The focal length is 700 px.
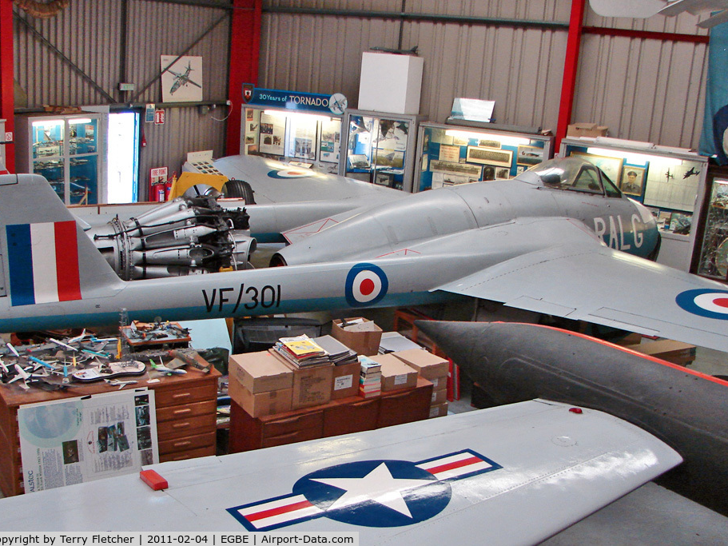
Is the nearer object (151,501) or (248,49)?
(151,501)

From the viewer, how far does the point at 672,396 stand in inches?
161

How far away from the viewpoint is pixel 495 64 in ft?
41.1

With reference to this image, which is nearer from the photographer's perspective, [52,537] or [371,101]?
[52,537]

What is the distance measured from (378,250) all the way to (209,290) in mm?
2054

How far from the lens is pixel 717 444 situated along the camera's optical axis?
3.85 metres

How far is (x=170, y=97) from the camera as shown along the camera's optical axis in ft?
44.5

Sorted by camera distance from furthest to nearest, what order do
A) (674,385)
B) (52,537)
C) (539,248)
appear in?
(539,248) > (674,385) > (52,537)

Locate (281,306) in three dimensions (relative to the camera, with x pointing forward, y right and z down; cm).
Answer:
(652, -76, 31)

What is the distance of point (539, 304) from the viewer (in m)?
6.68

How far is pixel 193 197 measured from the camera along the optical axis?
7862 mm

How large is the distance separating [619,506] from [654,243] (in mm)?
5062

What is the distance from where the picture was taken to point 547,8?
11860mm

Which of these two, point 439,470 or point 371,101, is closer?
point 439,470

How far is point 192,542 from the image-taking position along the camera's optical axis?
2.50m

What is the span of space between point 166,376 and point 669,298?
15.2ft

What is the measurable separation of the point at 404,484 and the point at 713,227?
868 cm

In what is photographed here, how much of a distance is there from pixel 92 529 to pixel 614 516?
149 inches

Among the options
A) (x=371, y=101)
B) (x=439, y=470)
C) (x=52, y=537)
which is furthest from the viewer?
(x=371, y=101)

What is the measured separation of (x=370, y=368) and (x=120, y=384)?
1.81 metres

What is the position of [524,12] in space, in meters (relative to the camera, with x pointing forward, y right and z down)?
(12.08, 2.74, -4.44)

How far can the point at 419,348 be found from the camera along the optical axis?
647cm

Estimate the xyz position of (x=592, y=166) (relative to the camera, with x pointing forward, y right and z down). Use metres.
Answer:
(8.76, 2.82, -1.31)
